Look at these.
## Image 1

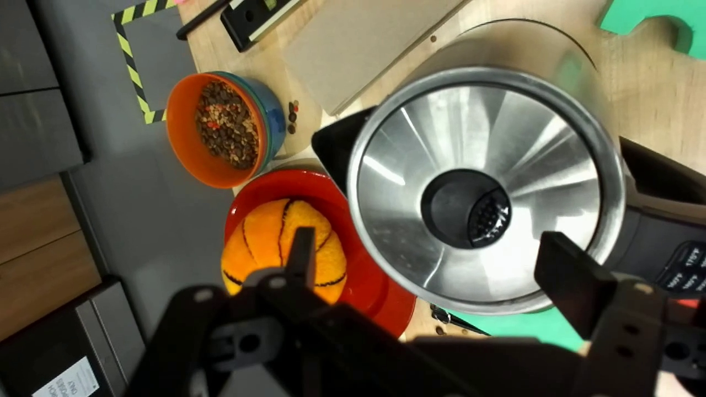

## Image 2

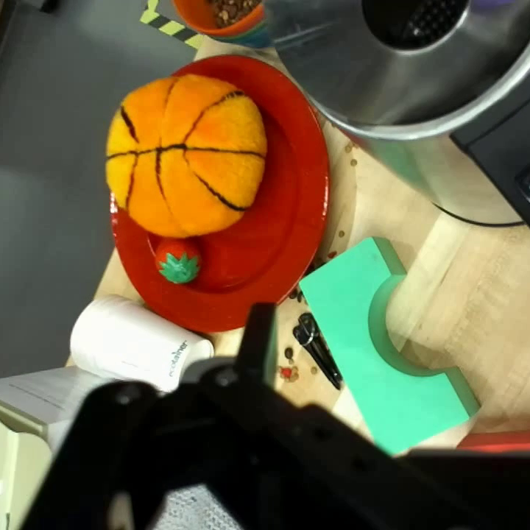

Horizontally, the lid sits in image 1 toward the right.
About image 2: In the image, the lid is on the right.
